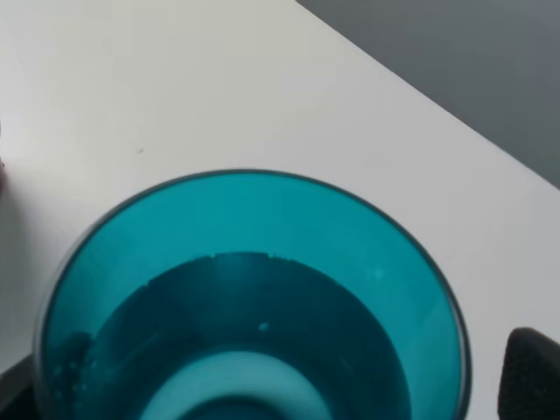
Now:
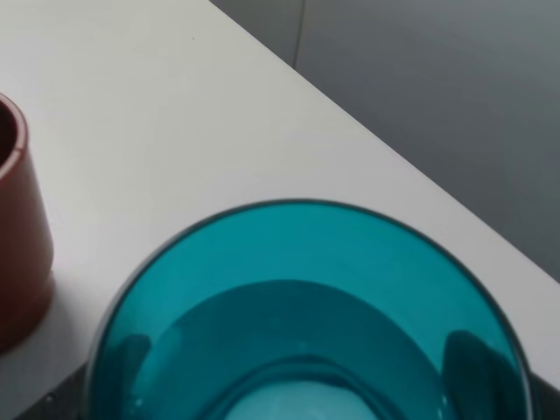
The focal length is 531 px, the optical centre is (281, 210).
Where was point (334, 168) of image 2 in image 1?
[312, 75]
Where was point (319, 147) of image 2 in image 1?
[297, 55]
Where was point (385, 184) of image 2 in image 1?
[367, 92]
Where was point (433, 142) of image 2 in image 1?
[425, 74]
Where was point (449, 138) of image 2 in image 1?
[441, 68]
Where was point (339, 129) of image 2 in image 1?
[319, 38]
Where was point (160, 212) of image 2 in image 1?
[119, 112]
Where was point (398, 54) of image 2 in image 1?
out of view
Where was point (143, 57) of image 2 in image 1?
out of view
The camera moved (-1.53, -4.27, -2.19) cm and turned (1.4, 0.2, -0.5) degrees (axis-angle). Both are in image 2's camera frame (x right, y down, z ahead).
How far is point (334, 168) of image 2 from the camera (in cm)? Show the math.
Same point in image 1: (312, 75)
Lens distortion: small
With the camera's turn undone = (312, 75) rotated by (-1.4, -0.2, 0.5) degrees = (311, 89)
Shift in y = 89 - 168 = -79 px
Pixels from centre = 89 - 210 = -121 px
Depth = (focal length * move down - pixels from centre * move ahead) / shift = (531 * (-4.27) - (-121) * (-2.19)) / (-79) = (-2267.37 - 264.99) / (-79) = -2532.36 / (-79) = 32.1 cm
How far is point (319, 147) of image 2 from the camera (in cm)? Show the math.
Same point in image 1: (297, 55)
Lens distortion: small
With the camera's turn undone = (297, 55) rotated by (-1.4, -0.2, 0.5) degrees = (296, 69)
Shift in y = 69 - 147 = -78 px
Pixels from centre = 69 - 210 = -141 px
Depth = (focal length * move down - pixels from centre * move ahead) / shift = (531 * (-4.27) - (-141) * (-2.19)) / (-78) = (-2267.37 - 308.79) / (-78) = -2576.16 / (-78) = 33.0 cm
